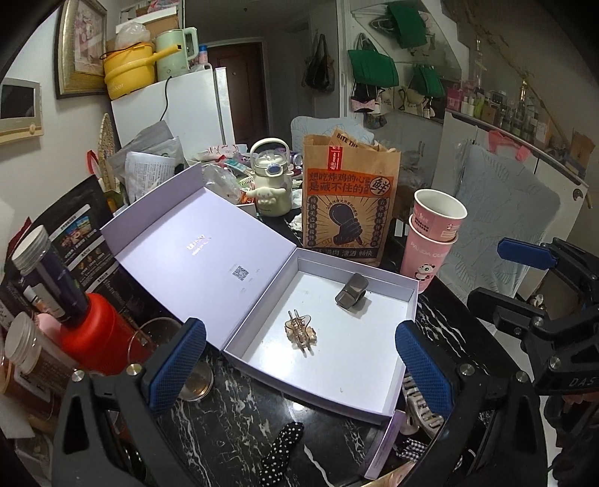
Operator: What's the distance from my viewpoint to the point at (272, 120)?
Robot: 3.374 meters
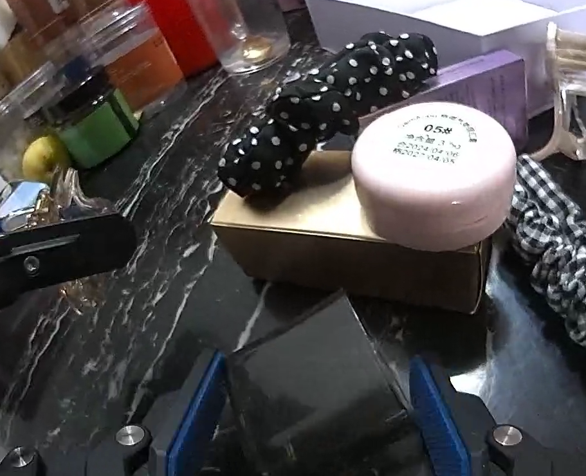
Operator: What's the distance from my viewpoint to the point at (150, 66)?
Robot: 0.349 meters
